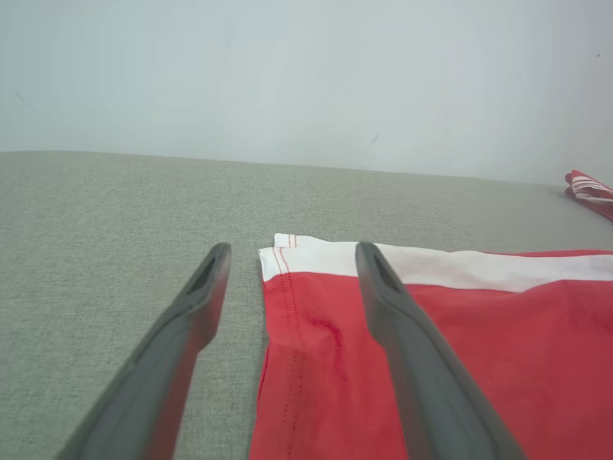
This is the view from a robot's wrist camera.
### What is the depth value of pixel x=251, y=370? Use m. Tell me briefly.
Estimated at 0.176 m.

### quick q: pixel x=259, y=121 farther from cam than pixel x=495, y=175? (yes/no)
no

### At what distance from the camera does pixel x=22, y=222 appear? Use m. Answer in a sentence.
The depth is 0.243 m.

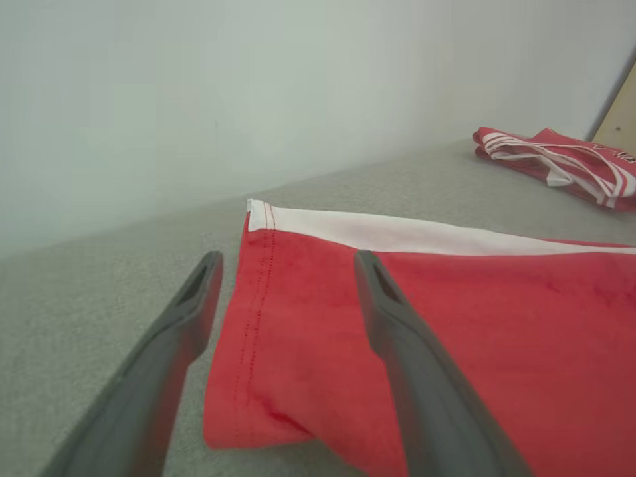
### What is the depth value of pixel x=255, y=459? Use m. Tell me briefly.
Estimated at 0.130 m.

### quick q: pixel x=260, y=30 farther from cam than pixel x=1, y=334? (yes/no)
yes

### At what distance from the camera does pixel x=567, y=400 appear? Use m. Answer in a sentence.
The depth is 0.160 m.

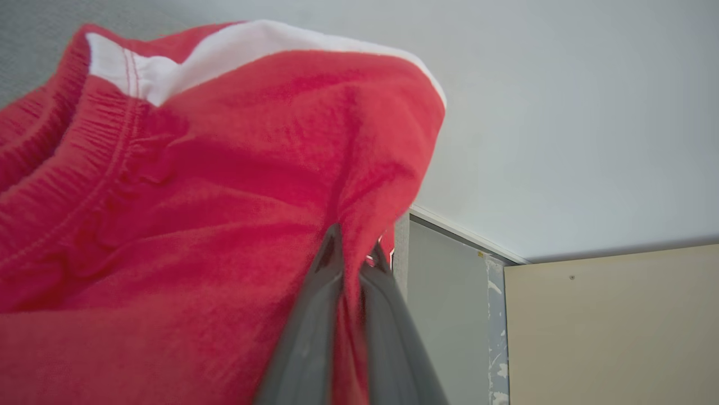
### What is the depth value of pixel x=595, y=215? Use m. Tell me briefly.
Estimated at 0.574 m.

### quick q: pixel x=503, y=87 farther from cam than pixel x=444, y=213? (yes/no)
no

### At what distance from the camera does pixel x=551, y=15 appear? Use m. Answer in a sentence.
The depth is 0.272 m.

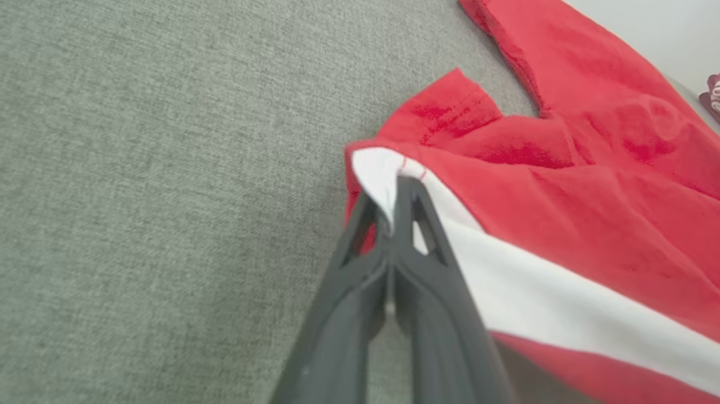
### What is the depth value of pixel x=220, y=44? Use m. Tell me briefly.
Estimated at 0.181 m.

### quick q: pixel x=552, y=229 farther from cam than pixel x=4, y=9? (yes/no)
yes

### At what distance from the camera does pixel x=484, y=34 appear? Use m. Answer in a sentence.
The depth is 0.298 m.

